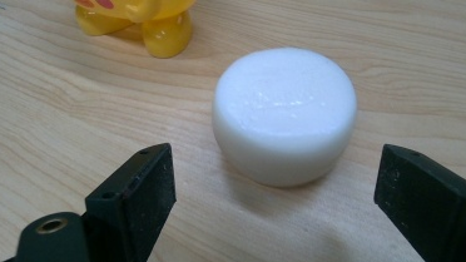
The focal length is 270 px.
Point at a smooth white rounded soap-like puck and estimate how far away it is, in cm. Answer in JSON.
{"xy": [284, 103], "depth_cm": 11.4}
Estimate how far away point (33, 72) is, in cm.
18.0
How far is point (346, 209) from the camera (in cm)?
12.8
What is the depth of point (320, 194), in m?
0.132
